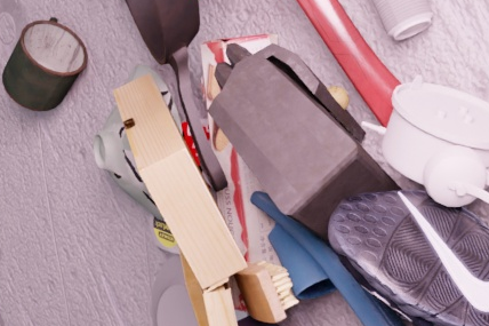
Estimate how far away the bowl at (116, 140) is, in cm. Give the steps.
Opposite edges: (149, 66), (134, 200)
Real span ≈ 15.0 cm
Span in the image = √((149 − 134)² + (200 − 66)²) = 135 px
Focal length ≈ 1050 px
Depth = focal length × real span ÷ span in the image = 1050 × 15.0 ÷ 135 = 116.7 cm
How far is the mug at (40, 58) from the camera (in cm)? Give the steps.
Opposite edges: (69, 27), (15, 102)
Real span ≈ 11.3 cm
Span in the image = √((69 − 15)² + (102 − 27)²) = 92 px
Depth = focal length × real span ÷ span in the image = 1050 × 11.3 ÷ 92 = 129.0 cm
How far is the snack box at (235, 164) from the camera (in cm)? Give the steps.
Opposite edges: (240, 36), (266, 322)
Real span ≈ 29.0 cm
Span in the image = √((266 − 240)² + (322 − 36)²) = 287 px
Depth = focal length × real span ÷ span in the image = 1050 × 29.0 ÷ 287 = 106.1 cm
